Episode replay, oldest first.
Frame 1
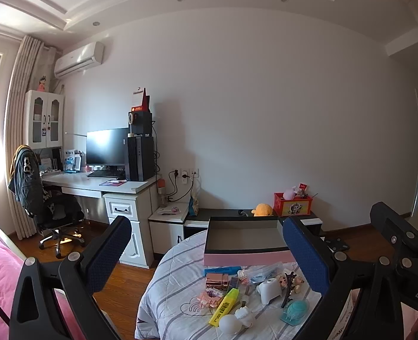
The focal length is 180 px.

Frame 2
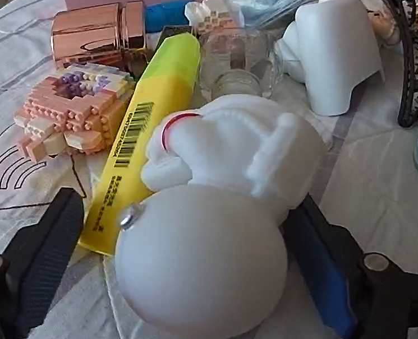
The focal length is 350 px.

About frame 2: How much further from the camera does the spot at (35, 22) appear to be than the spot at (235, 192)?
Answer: Approximately 0.5 feet.
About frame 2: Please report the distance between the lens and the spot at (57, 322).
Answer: Approximately 0.3 feet.
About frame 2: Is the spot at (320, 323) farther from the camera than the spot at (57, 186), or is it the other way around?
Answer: The spot at (57, 186).
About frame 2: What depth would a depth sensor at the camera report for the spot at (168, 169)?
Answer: Approximately 0.3 feet.
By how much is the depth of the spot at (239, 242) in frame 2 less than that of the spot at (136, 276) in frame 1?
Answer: 3.8 feet.
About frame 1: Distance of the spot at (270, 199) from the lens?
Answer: Approximately 5.5 feet.
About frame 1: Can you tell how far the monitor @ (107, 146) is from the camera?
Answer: Approximately 5.2 feet.
